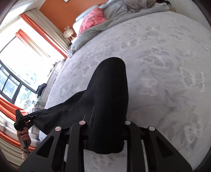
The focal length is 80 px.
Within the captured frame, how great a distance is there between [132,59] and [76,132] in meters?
0.35

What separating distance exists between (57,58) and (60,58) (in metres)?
0.09

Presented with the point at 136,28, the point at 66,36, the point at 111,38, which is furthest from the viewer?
the point at 66,36

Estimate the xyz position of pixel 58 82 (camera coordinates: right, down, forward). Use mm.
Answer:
(-446, -34, 699)

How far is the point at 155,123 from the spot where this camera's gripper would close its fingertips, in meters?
0.15

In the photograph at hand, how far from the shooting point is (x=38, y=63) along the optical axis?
5.695ft

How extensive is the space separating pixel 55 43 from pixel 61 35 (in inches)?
19.66

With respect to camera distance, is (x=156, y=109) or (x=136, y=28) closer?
(x=156, y=109)

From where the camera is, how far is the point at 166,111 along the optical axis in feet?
0.54

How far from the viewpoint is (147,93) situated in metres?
0.22

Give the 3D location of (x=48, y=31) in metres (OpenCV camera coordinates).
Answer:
(-1.417, -1.350, 1.318)

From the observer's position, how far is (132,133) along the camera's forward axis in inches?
2.49

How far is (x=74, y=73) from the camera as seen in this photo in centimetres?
58.7

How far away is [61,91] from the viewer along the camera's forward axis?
0.56 meters

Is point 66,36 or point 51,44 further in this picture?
point 66,36

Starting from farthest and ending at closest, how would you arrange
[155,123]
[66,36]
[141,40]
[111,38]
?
[66,36], [111,38], [141,40], [155,123]

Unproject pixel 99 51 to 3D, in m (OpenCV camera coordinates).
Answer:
(-0.043, -0.249, 0.563)

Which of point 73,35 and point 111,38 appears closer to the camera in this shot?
point 111,38

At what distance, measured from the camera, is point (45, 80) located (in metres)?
1.53

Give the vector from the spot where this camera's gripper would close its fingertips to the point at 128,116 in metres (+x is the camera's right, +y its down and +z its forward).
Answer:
(0.069, 0.055, 0.090)

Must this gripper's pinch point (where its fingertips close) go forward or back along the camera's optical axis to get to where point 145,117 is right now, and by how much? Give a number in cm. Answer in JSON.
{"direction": "forward", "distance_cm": 6.1}

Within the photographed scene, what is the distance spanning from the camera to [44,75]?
1861mm

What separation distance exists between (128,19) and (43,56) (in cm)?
238.5

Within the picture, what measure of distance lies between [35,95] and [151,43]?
210.3cm

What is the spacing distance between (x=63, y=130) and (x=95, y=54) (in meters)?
0.57

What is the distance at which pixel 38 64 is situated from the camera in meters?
1.74

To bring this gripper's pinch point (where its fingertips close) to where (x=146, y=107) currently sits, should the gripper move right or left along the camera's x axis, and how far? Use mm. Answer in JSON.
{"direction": "right", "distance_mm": 117}
